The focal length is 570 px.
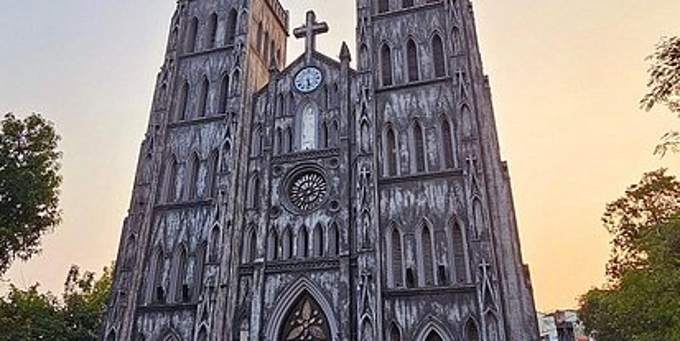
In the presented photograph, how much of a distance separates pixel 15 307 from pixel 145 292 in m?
8.62

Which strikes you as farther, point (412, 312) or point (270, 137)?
point (270, 137)

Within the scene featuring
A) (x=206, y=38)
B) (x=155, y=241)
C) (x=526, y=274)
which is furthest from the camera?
(x=206, y=38)

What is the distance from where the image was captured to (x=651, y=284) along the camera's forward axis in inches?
742

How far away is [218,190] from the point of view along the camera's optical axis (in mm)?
22572

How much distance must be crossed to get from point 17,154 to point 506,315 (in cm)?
1749

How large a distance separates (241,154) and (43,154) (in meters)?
7.48

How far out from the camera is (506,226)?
19.7 m

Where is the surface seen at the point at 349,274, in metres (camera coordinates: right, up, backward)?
(0.29, -3.53, -20.18)

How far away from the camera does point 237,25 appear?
2732 cm

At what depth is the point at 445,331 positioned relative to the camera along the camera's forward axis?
731 inches

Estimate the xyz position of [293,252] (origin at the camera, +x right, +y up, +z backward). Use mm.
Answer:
(-1759, -2991, -21421)

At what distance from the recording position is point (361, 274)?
64.1 feet

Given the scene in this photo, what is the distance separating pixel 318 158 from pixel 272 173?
201cm

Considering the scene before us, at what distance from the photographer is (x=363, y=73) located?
23.8m

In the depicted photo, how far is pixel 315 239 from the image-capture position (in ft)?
69.9

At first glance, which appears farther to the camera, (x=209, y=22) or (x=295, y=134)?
(x=209, y=22)

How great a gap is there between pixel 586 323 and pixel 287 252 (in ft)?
73.5

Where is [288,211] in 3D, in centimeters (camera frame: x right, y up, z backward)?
(-202, -154, -2218)

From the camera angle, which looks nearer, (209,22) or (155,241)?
(155,241)

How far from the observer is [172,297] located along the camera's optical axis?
2201 centimetres

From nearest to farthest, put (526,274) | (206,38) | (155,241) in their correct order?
(526,274)
(155,241)
(206,38)

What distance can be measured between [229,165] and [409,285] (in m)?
8.55
